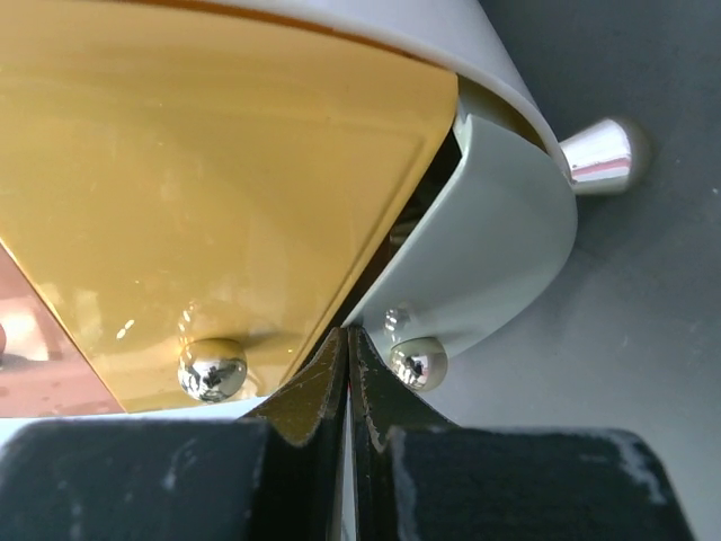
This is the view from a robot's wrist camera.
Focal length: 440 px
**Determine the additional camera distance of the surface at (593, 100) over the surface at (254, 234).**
0.057 m.

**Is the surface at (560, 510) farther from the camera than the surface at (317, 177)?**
No.

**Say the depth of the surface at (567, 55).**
0.167 m.

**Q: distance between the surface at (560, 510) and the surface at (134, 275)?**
0.103 m.

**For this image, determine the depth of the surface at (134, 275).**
0.106 m.

